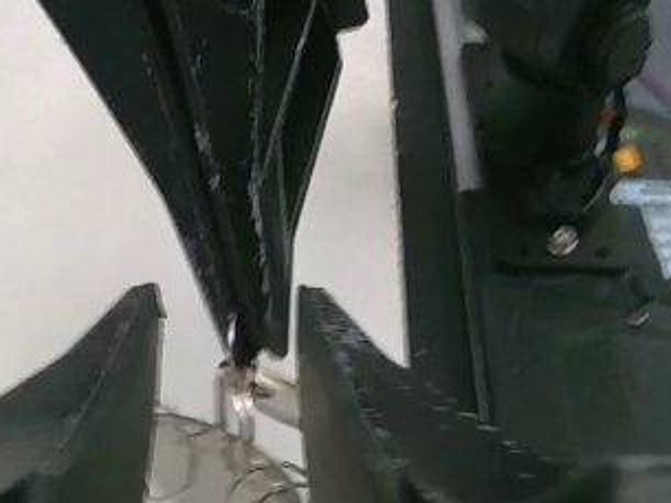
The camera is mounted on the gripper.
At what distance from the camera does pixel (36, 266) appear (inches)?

That's 17.8 in.

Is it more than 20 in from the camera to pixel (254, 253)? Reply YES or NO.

NO

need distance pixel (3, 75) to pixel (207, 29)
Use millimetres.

461 mm or so.

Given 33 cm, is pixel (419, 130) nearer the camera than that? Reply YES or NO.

NO

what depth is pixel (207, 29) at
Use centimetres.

15.5 cm.

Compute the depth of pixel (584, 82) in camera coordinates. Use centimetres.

Its depth is about 44.1 cm.

